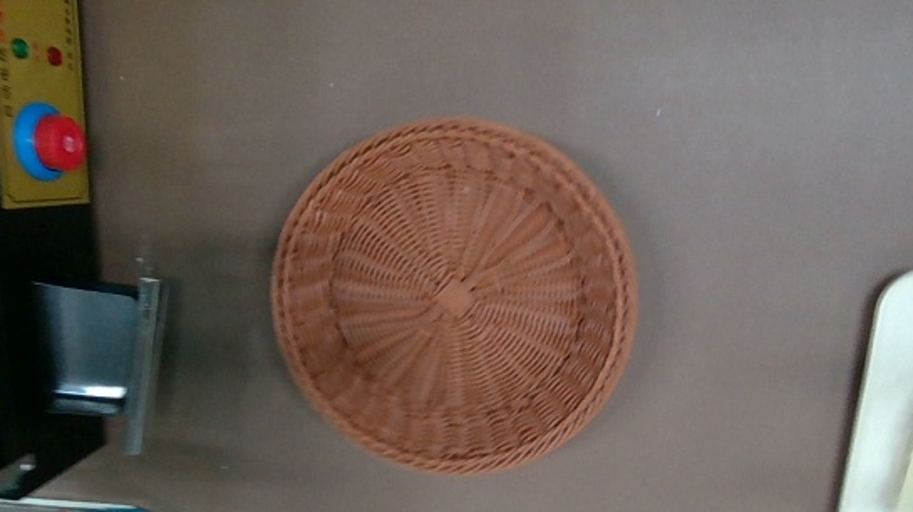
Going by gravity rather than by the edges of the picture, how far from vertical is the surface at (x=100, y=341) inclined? 85 degrees.
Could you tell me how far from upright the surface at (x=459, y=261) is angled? 88 degrees.
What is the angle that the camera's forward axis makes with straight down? 11 degrees.
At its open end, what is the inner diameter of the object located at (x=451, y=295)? 0.274 m.
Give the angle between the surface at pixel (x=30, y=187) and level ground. 87 degrees.
